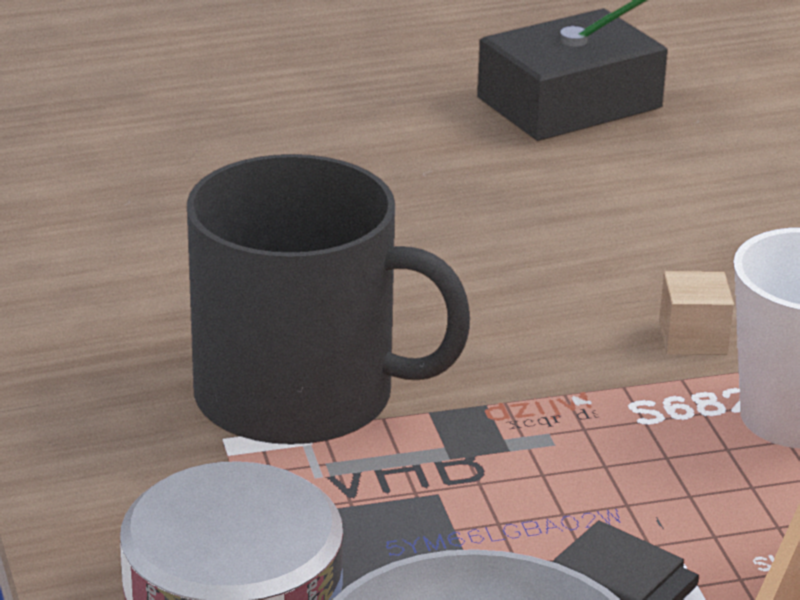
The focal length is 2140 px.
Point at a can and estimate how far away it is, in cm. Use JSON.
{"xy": [232, 537], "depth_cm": 81.0}
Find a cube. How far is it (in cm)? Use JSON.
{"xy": [696, 313], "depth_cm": 97.9}
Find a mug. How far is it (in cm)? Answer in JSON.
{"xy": [302, 310], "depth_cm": 88.6}
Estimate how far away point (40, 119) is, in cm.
117.9
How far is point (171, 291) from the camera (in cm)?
102.9
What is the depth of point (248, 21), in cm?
129.4
